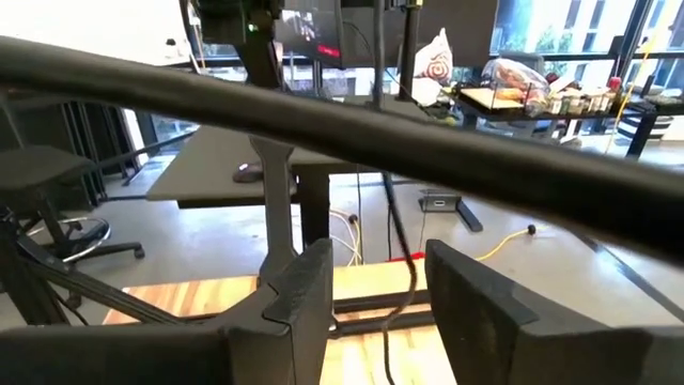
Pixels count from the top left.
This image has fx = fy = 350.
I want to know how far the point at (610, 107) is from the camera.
roughly 197.4 cm

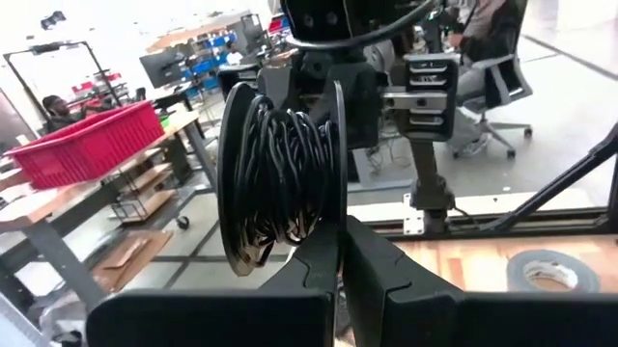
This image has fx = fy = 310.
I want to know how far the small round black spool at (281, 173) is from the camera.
roughly 10.7 cm

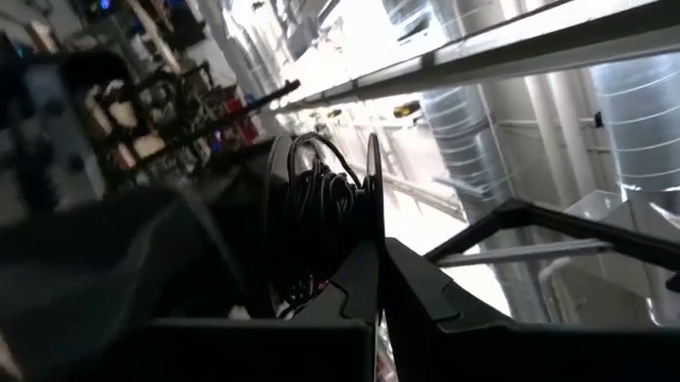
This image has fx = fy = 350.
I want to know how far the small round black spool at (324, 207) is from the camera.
roughly 12.0 cm

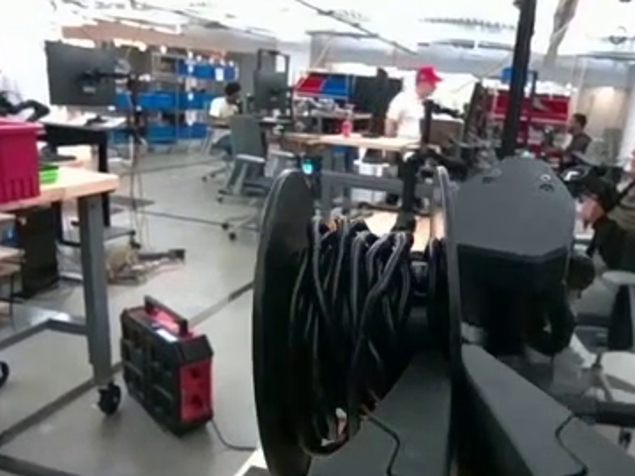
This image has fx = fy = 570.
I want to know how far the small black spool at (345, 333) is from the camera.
roughly 10.7 cm

